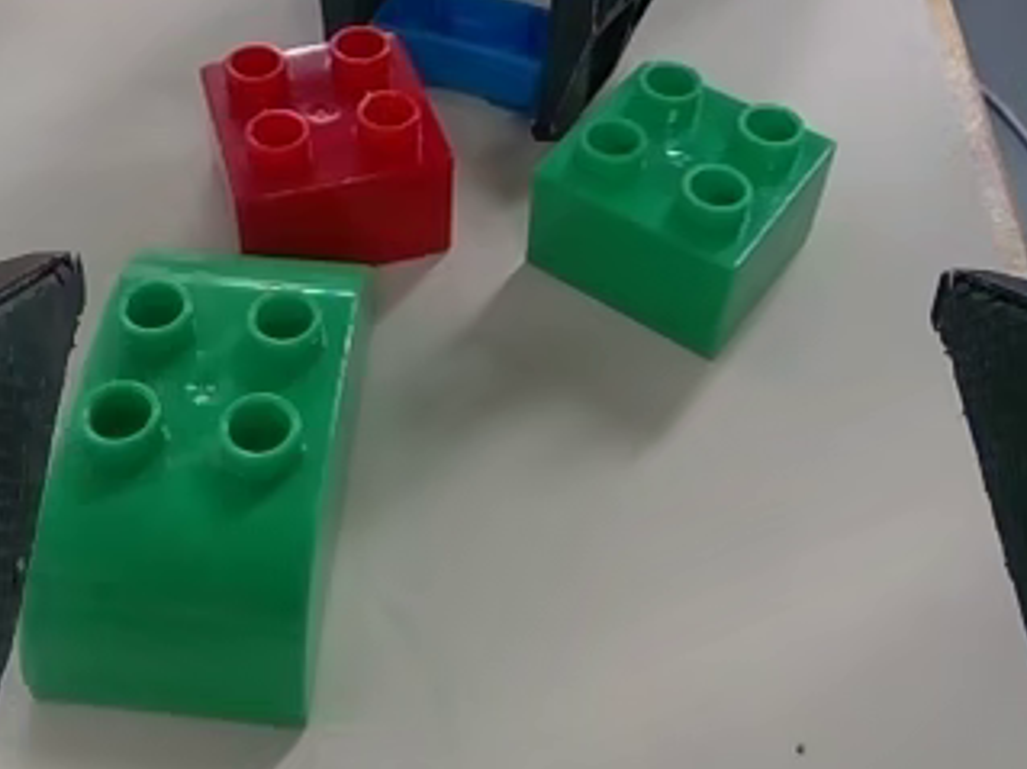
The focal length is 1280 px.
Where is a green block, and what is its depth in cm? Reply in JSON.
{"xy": [677, 197], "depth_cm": 17.2}
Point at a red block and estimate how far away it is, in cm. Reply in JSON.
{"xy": [336, 149], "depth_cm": 18.6}
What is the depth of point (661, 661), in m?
0.146
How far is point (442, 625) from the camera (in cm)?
15.1
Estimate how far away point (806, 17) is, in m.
0.234
